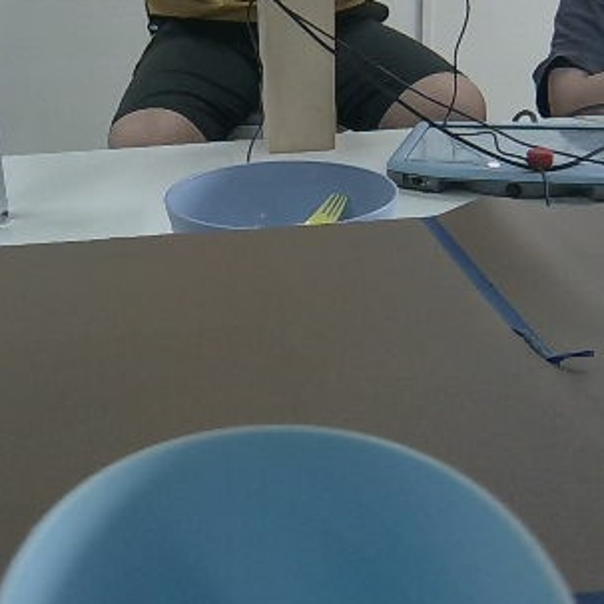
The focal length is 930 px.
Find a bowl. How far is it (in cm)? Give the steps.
Position in the image: (270, 194)
Edge pixels: (165, 201), (394, 184)
Size in pixels = √((394 - 165)² + (201 - 184)²) = 230 px
True size ≈ 19.6 cm
Distance from the camera = focal length · true size / size in pixels = 930 · 19.6 / 230 = 79.3 cm
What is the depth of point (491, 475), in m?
0.385
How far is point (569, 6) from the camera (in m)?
1.488
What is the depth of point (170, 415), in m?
0.444
